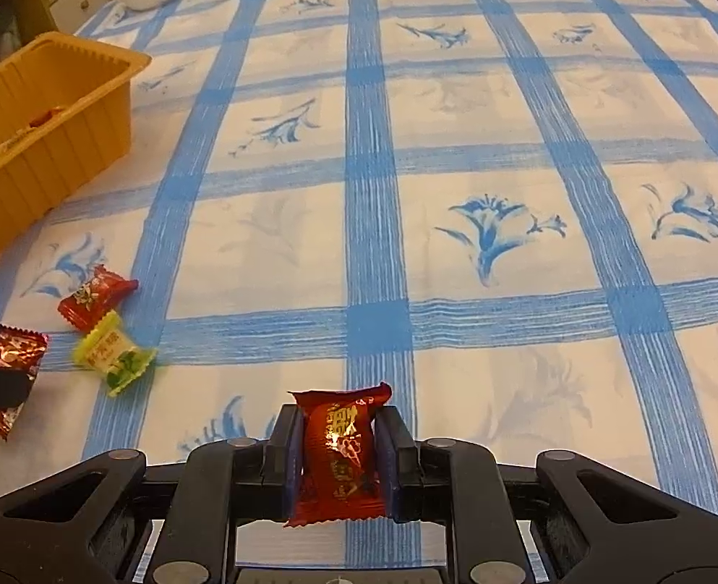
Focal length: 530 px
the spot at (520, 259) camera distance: 10 in
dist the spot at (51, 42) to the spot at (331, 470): 18 in
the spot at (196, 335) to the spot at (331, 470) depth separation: 5 in
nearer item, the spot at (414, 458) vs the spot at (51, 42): The spot at (414, 458)
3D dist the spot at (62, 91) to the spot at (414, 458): 19 in
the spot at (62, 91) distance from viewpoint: 17 in
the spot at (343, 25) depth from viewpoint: 17 in
